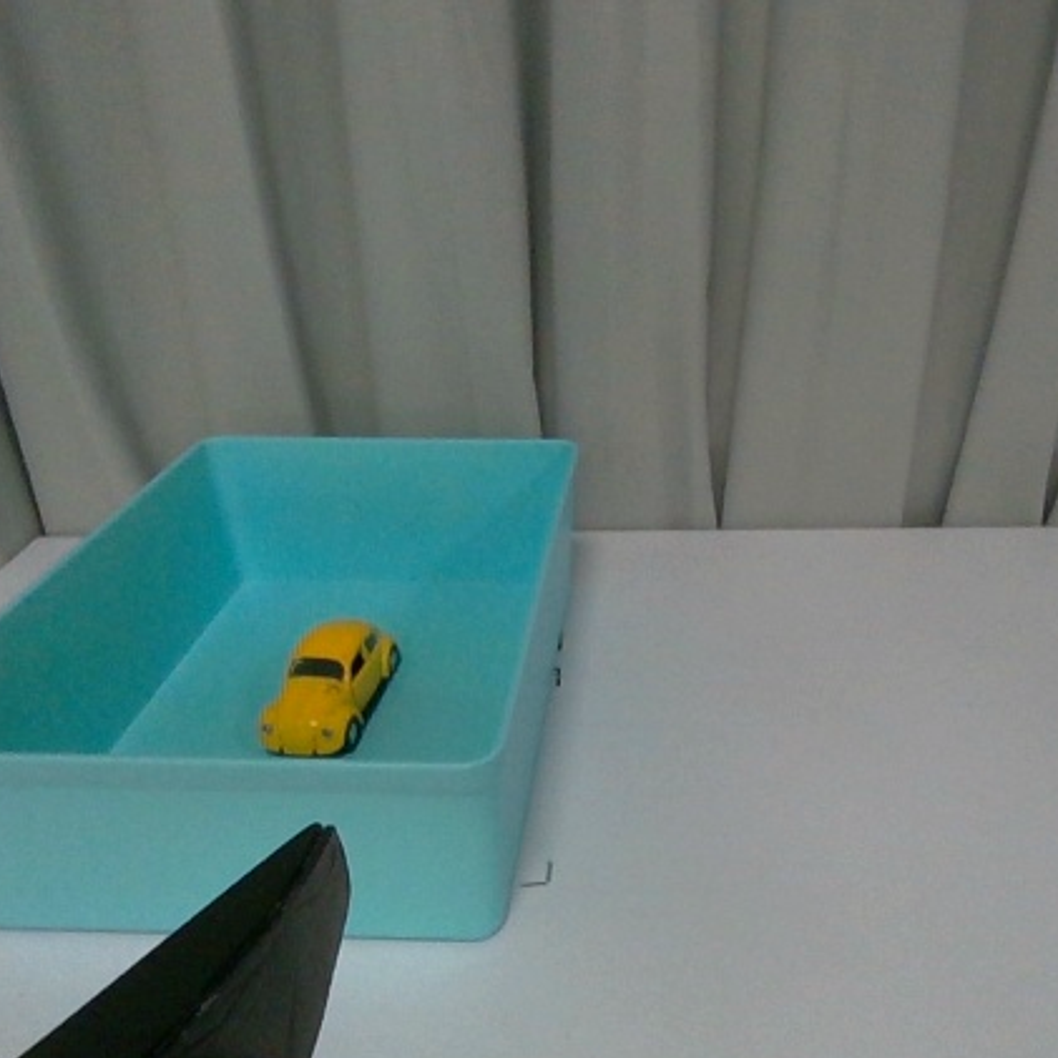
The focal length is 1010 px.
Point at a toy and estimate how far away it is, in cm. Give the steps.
Location: (345, 664)
Edges: (288, 670), (368, 713)
Apparent size = sqrt((368 - 288)^2 + (713 - 670)^2) = 91 px
Real size ≈ 4.4 cm
Depth = focal length * real size / apparent size = 1010 * 4.4 / 91 = 48.8 cm
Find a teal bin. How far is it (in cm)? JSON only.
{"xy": [21, 730], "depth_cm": 44.1}
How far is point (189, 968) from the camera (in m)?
0.077
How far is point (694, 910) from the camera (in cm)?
41.9
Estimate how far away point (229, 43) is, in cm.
51.8
